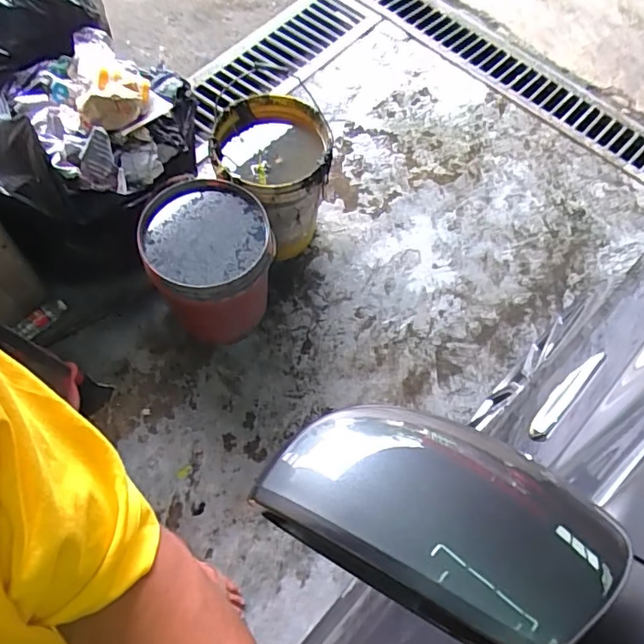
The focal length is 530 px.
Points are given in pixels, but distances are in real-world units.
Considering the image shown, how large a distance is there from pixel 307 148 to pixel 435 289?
58.4 centimetres

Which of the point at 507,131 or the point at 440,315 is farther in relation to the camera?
the point at 507,131

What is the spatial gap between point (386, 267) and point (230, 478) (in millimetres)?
799

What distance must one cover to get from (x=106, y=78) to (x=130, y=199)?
0.977ft

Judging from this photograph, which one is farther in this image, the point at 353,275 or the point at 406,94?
the point at 406,94

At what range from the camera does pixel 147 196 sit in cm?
132.7

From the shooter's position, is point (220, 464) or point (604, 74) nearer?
point (220, 464)

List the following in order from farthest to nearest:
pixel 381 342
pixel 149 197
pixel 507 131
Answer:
pixel 507 131 → pixel 381 342 → pixel 149 197

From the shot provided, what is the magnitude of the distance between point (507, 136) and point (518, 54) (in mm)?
583

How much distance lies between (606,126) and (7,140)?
209.8 cm

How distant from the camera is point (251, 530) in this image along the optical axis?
132.8 cm

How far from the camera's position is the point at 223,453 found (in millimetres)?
1402

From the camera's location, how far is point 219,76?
2.13 m

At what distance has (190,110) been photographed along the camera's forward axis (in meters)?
1.47

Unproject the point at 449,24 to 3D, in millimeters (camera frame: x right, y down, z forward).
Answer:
(596, -1391, 2477)

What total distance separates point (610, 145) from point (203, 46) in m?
1.71

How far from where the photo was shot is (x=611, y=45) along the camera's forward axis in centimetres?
231.3

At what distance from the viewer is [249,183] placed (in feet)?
4.44

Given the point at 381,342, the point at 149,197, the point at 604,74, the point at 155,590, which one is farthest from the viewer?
the point at 604,74

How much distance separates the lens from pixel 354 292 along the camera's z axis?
5.398 feet

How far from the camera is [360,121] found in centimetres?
200.1

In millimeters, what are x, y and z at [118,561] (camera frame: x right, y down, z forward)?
(-117, 138, 305)

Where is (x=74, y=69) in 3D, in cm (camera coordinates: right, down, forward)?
(-67.4, -68.6, 144.2)
